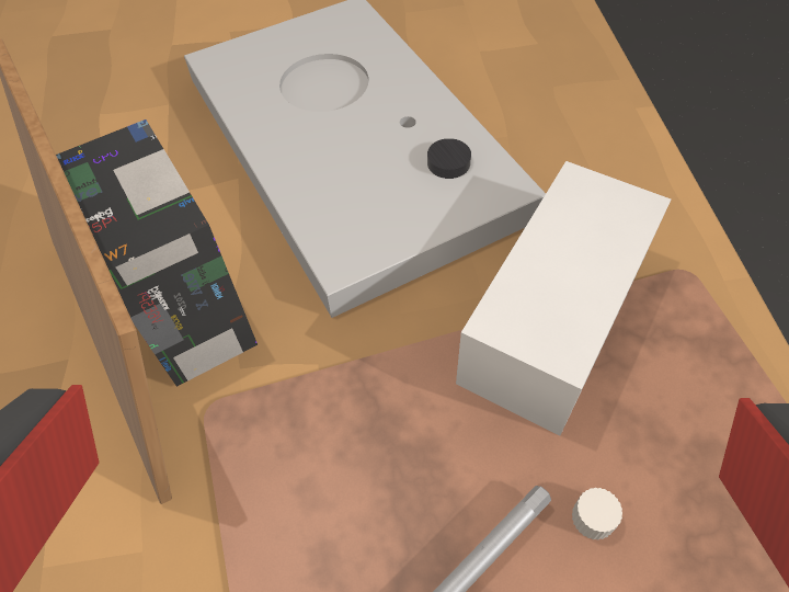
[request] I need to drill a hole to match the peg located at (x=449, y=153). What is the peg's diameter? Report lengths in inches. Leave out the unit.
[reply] 0.9
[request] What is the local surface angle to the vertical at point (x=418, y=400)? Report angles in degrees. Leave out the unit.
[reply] 90
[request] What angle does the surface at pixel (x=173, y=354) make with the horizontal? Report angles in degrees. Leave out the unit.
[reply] 90
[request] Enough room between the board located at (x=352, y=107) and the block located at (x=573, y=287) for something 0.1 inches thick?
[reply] yes
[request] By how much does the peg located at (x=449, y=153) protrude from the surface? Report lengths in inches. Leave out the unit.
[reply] 0.3
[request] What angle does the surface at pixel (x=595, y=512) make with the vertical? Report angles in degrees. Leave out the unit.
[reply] 90
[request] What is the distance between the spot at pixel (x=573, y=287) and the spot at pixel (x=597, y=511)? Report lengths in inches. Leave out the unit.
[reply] 3.5
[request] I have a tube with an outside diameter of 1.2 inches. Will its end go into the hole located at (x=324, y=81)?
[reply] yes
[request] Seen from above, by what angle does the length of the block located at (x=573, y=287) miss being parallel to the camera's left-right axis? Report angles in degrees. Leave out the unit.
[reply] 60
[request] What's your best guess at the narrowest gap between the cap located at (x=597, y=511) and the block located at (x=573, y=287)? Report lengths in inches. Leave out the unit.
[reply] 1.1
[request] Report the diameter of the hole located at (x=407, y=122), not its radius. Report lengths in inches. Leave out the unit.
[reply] 0.4
